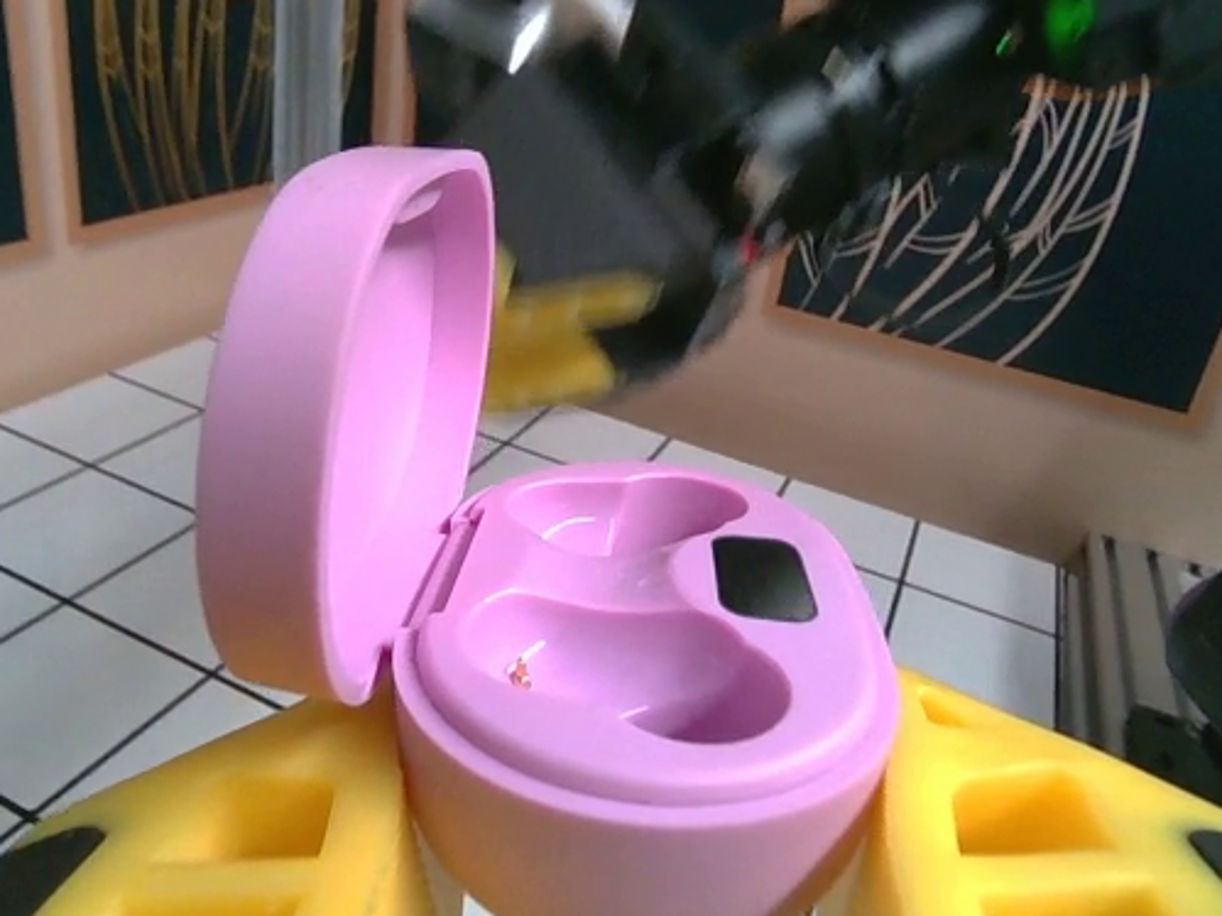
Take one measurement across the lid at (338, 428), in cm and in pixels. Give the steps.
True size: about 4.0 cm
Edge pixels: (291, 689), (388, 151)
Size in pixels = sqrt((388 - 291)^2 + (689 - 151)^2) = 547 px
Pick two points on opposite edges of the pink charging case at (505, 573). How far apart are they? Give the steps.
True size: about 5.9 cm
Edge pixels: (236, 286), (815, 904)
Size in pixels = sqrt((815 - 236)^2 + (904 - 286)^2) = 847 px
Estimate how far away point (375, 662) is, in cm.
7.5
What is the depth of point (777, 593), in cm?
8.4
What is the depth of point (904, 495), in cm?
79.0
